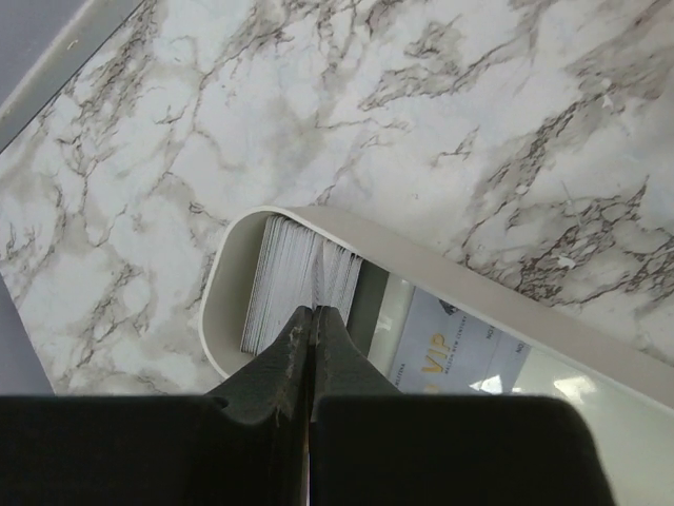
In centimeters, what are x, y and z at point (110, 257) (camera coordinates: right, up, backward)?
(-19.4, -0.4, -38.9)

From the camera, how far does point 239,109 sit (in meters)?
0.321

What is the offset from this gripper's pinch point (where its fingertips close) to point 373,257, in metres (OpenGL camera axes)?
(0.023, 0.018, -0.060)

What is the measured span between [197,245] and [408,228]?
165mm

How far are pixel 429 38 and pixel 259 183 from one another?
0.144m

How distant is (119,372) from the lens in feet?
1.322

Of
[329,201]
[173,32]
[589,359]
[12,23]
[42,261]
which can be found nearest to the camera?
[589,359]

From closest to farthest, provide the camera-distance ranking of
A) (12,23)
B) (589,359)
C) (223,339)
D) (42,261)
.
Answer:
(589,359) < (223,339) < (12,23) < (42,261)

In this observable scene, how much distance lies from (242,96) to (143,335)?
0.215 m

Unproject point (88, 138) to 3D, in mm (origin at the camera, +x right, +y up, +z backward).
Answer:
(-208, 96, -382)

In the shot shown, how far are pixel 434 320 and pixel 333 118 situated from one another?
143 mm

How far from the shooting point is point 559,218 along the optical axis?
249mm

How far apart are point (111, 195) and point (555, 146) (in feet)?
1.099

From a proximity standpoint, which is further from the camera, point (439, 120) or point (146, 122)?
point (146, 122)

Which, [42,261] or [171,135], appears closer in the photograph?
[171,135]

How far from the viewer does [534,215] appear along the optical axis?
0.832ft

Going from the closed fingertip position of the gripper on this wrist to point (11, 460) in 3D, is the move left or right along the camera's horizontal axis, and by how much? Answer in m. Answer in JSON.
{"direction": "left", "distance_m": 0.016}

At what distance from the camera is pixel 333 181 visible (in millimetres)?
299

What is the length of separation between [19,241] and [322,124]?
334mm

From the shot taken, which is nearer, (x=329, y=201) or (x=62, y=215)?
(x=329, y=201)

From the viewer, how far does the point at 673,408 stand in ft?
0.602

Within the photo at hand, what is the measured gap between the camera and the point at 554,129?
0.244 m

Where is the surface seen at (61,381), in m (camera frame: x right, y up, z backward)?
(-0.266, -0.123, -0.436)

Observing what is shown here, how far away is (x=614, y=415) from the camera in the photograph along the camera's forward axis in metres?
0.246

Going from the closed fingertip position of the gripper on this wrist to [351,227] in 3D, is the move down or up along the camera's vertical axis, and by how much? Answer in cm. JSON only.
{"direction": "up", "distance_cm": 3.5}

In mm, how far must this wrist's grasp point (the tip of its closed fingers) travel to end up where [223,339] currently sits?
127

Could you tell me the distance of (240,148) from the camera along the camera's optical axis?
1.064 ft
